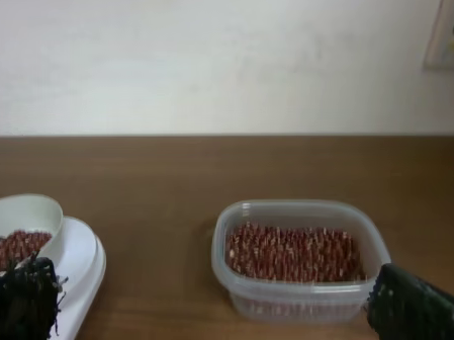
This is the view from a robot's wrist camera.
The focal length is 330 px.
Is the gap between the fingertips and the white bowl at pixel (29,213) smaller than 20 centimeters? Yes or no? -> no
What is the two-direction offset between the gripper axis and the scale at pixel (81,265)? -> left 14.7 centimeters, down 17.6 centimeters
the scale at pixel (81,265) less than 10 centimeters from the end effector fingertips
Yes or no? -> no
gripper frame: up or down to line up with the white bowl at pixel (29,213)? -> down
